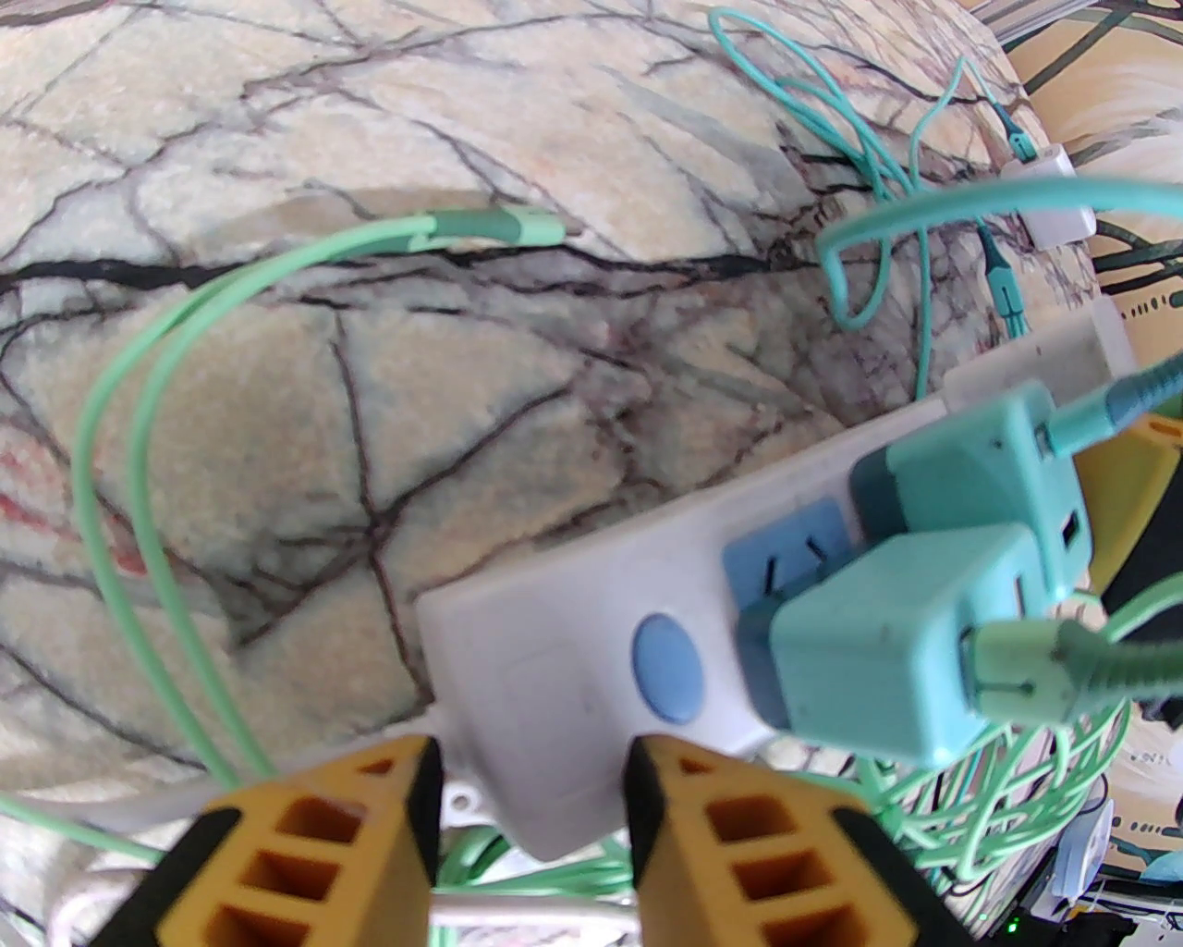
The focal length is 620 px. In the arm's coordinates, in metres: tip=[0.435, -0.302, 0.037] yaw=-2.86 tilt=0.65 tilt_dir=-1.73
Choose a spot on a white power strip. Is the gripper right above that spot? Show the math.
White power strip: pixel (554, 647)
Going straight down, the gripper lands at: (506, 740)
Error right in the picture ≈ 0.008 m
Error up in the picture ≈ 0.015 m
Picture right, in the arm's axes = (cos(yaw), sin(yaw)) = (cos(-2.86), sin(-2.86)) = (-0.961, -0.278)
Picture up, in the arm's axes = (-sin(yaw), cos(yaw)) = (0.278, -0.961)
Move = error right · picture right + error up · picture up = 0.008 · (-0.961, -0.278) + 0.015 · (0.278, -0.961) = (-0.004, -0.017) m
Goal = tip + move = (0.435, -0.302) + (-0.004, -0.017) = (0.431, -0.319) m
Distance to move = √((-0.004)² + (-0.017)²) = 0.017 m
Lined up (within 0.02 m)? 0.017 < 0.02, so yes
